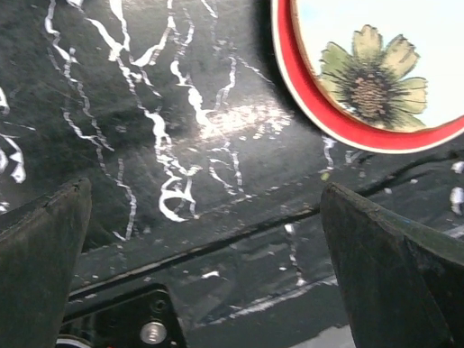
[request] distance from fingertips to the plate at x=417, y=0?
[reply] 24.6 centimetres in a straight line.
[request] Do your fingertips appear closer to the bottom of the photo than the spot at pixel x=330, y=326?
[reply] No.
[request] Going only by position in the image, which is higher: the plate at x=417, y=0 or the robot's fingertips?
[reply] The plate at x=417, y=0 is higher in the image.
